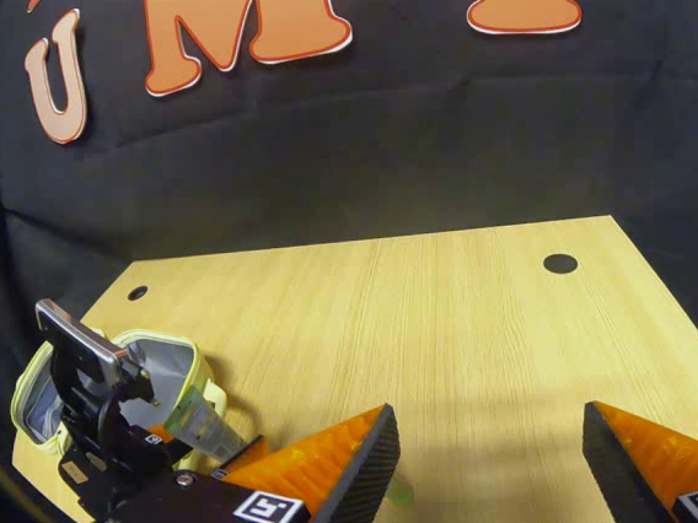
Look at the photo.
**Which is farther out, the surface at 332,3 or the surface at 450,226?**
the surface at 450,226

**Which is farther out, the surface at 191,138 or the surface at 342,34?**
the surface at 191,138

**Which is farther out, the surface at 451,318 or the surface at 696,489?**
the surface at 451,318

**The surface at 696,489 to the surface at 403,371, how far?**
413 mm

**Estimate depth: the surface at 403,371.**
462 mm

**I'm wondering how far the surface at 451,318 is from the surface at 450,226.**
236 mm

